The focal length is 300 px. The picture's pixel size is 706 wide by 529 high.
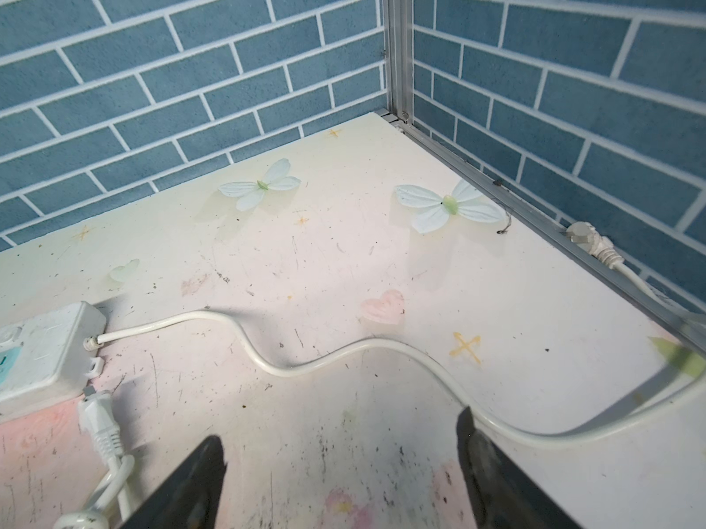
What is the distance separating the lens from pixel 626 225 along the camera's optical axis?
28.4 centimetres

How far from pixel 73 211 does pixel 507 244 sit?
1.919ft

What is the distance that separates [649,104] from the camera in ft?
0.795

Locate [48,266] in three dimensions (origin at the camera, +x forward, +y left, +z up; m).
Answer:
(0.355, 0.386, -0.002)

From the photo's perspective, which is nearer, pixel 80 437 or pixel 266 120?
pixel 80 437

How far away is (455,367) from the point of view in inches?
8.22

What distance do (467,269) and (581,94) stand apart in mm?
182

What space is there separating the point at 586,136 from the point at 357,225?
225mm

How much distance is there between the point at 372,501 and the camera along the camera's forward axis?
0.164m

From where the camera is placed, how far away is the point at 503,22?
1.075 feet

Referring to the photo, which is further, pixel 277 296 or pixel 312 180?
pixel 312 180

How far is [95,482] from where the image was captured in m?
0.188

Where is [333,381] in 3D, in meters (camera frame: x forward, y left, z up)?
(0.212, 0.014, -0.079)

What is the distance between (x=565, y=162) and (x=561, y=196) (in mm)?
34

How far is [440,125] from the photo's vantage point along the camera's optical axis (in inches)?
18.91

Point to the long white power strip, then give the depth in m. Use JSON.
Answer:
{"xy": [0, 366], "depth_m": 0.222}

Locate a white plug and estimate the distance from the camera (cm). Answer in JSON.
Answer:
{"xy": [591, 240], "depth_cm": 29.9}

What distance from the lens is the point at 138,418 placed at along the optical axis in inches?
8.34

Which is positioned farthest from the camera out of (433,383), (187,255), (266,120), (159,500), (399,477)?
(266,120)
